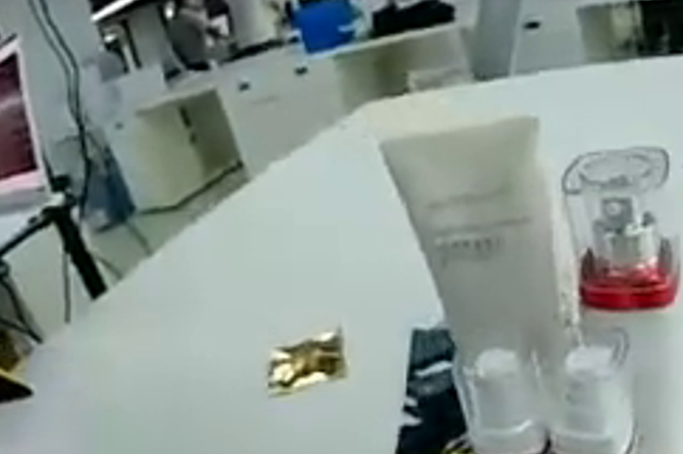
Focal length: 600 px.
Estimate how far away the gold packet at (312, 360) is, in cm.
47.5
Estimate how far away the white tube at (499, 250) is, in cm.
23.5
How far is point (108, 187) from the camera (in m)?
3.904
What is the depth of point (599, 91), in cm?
93.1
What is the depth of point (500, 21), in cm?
216.0
